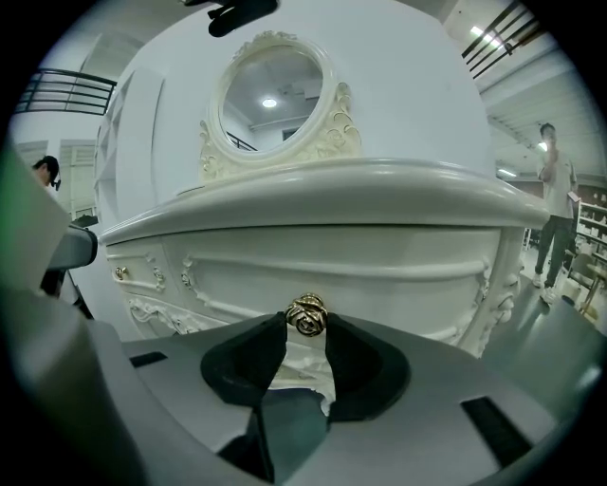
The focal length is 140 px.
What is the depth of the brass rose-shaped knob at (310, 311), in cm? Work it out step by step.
True span ≈ 2.8 cm
Edges: (297, 329), (321, 299)
Span in the image = √((321 - 297)² + (329 - 299)²) = 38 px
Distance = focal length × true span / span in the image = 140 × 2.8 / 38 = 10.3 cm
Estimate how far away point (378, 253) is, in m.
0.088
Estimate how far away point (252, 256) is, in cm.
10.7
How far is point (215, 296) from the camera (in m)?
0.126
